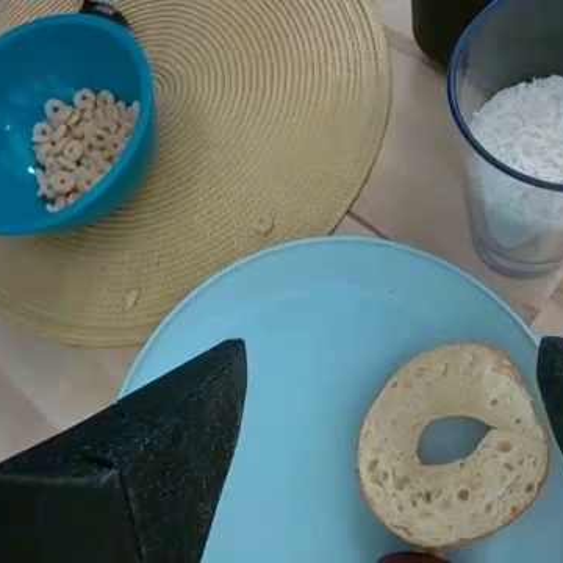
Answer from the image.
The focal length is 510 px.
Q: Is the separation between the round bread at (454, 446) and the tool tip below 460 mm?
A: yes
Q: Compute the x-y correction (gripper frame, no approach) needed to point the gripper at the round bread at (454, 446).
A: right by 42 mm and down by 125 mm
